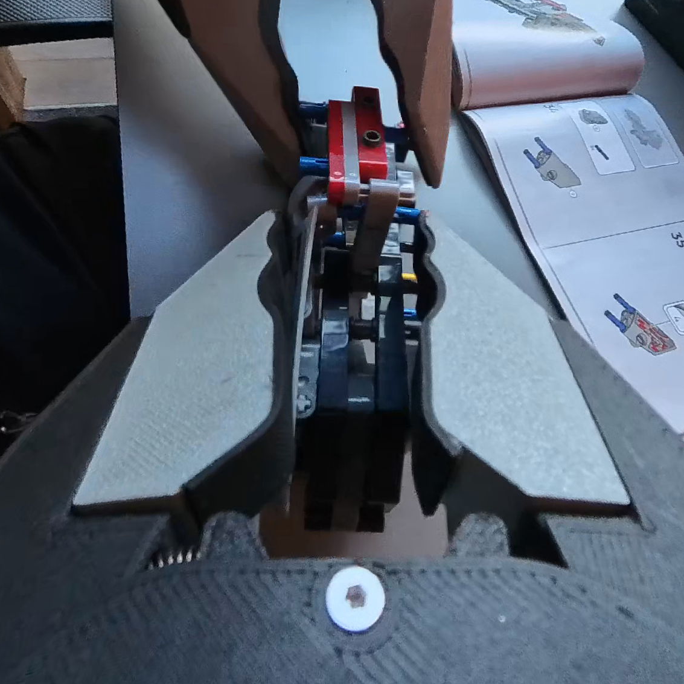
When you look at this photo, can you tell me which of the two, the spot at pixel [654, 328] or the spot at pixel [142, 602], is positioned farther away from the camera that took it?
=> spot at pixel [654, 328]
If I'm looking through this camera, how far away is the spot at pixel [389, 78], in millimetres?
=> 265
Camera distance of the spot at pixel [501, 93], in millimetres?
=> 260
